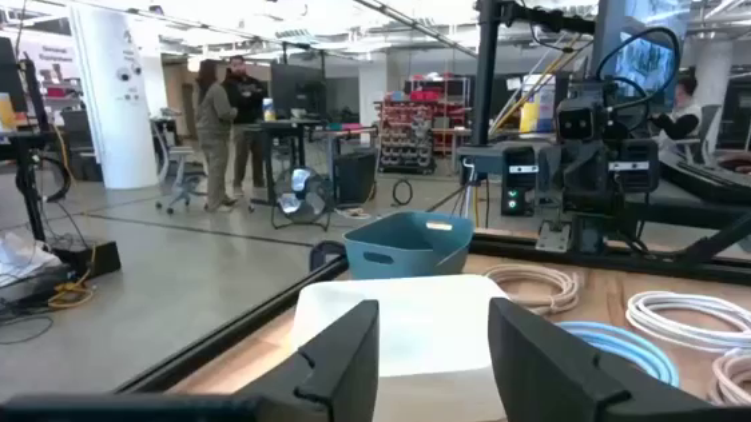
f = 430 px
Where would you grab the light blue coil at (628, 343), its left or right side, to pull it out toward the nearest side edge of the image?
right
To approach the light blue coil from its side facing toward the gripper, should you come in from the left or right, in the camera's view?
left
